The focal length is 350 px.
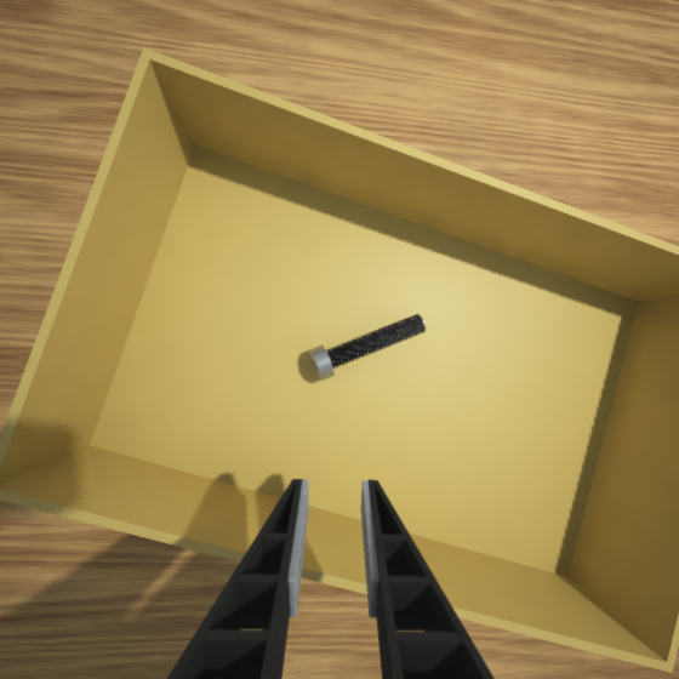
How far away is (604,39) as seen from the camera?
0.230 metres

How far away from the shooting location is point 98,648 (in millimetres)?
188

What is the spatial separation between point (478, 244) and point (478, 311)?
0.041 metres

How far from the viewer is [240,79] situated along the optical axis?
0.206m

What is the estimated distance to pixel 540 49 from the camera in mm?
226

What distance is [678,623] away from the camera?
0.508 ft

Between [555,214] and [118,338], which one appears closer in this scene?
[555,214]

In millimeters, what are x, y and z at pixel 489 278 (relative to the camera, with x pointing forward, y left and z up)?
(214, -92, 37)

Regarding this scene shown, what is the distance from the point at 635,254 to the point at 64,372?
27.0 cm

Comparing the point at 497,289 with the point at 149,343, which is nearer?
the point at 149,343

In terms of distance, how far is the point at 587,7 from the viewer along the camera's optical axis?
9.06 inches

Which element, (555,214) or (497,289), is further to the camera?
(497,289)

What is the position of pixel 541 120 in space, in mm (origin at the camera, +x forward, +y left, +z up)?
(224, -129, 140)

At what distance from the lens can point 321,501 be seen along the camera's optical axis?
7.85 inches

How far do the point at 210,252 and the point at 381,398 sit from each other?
12.9cm

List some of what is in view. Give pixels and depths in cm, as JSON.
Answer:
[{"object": "bolt", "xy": [365, 344], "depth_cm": 19.1}, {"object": "bin", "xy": [444, 417], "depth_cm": 20.8}]

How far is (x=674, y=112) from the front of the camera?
23.4cm

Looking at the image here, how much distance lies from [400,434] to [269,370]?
8.5cm
